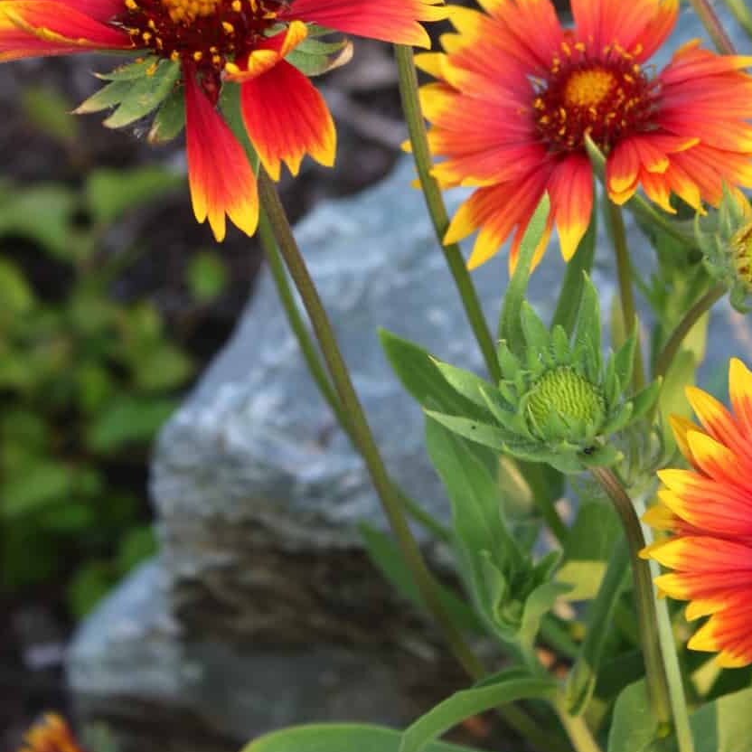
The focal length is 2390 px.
Find the distance between the orange and yellow flower at (586, 93) and the gray rock at (308, 497). Roughly is fine. 21 centimeters.
how far is the flower stem at (361, 425) from the thin stalk at (428, 173) in real life
Roughly is fine. 5 centimeters.
Which object lies further away from the lens, the gray rock at (308, 497) or the thin stalk at (428, 173)? The gray rock.
